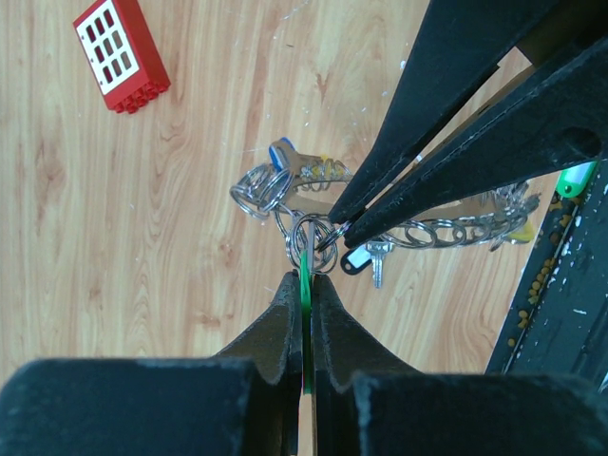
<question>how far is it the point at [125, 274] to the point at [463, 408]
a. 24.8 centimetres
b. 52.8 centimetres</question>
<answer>b. 52.8 centimetres</answer>
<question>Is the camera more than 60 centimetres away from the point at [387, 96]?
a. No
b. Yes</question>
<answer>a. No</answer>
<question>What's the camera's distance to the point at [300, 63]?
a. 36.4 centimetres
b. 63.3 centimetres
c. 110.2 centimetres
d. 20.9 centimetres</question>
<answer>a. 36.4 centimetres</answer>
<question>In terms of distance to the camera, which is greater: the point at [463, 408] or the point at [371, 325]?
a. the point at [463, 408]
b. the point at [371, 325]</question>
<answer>b. the point at [371, 325]</answer>
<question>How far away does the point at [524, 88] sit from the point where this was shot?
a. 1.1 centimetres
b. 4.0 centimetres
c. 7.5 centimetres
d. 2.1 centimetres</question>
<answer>c. 7.5 centimetres</answer>
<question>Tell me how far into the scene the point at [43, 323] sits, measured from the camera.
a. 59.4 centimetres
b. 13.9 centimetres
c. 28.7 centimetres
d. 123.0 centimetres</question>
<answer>a. 59.4 centimetres</answer>
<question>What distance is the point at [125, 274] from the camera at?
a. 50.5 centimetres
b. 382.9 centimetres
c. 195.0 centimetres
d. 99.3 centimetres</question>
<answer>a. 50.5 centimetres</answer>
